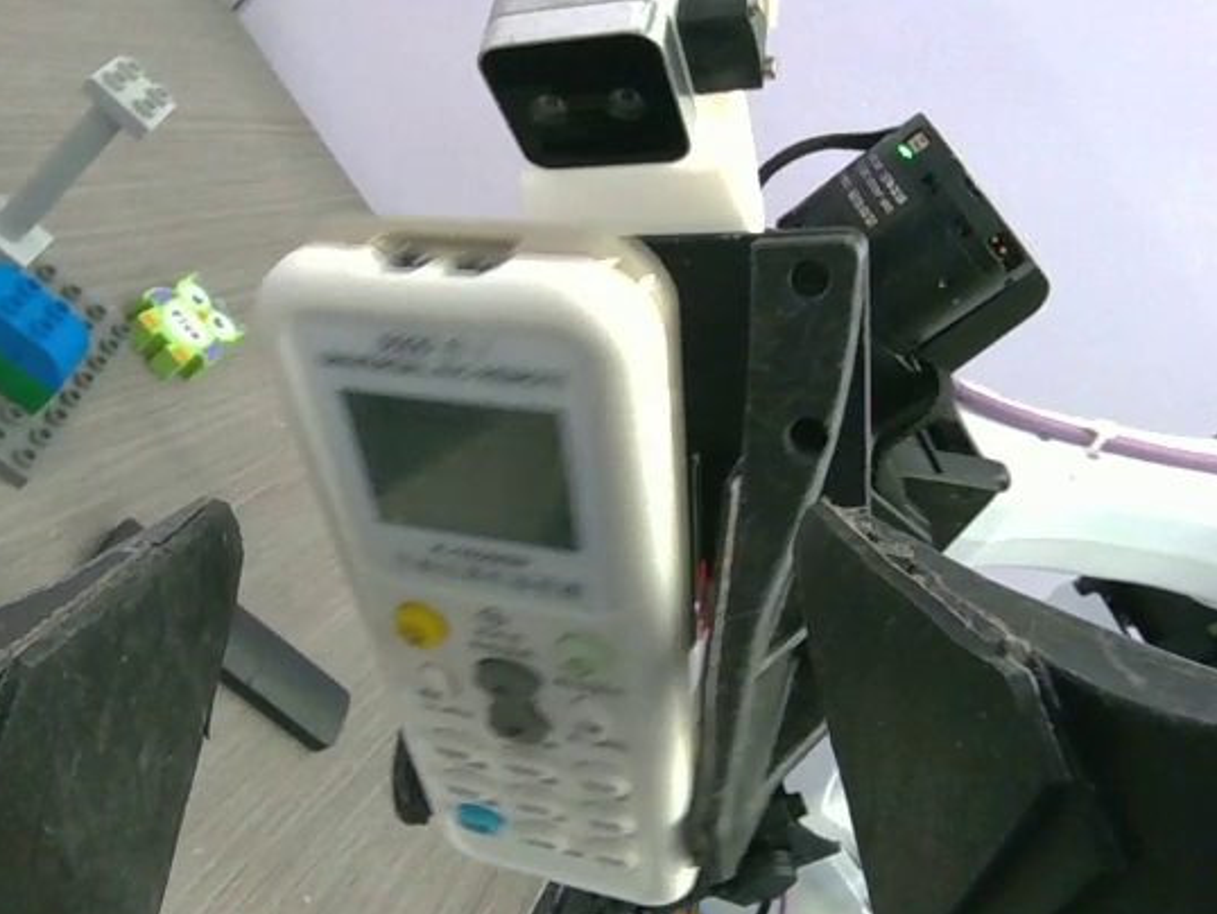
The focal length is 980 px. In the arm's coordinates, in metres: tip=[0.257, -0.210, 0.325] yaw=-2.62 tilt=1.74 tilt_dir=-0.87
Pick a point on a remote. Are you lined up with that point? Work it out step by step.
Remote: at (487, 535)
Going straight down, the gripper lands: left of the picture
Error right in the picture: about -0.015 m (as if seen from straight overhead; perspective puts the point's pixel right of the landing spot)
Error up in the picture: about -0.020 m
Picture right, in the arm's axes = (cos(yaw), sin(yaw)) = (cos(-2.62), sin(-2.62)) = (-0.867, -0.498)
Picture up, in the arm's axes = (-sin(yaw), cos(yaw)) = (0.498, -0.867)
Move = error right * picture right + error up * picture up = -0.015 * (-0.867, -0.498) + (-0.020) * (0.498, -0.867) = (0.003, 0.025) m
New position = tip + move = (0.257, -0.210) + (0.003, 0.025) = (0.260, -0.185) m
Length of the move = sqrt(0.003^2 + 0.025^2) = 0.025 m
Lined up (within 0.02 m)? 0.025 >= 0.02, so no
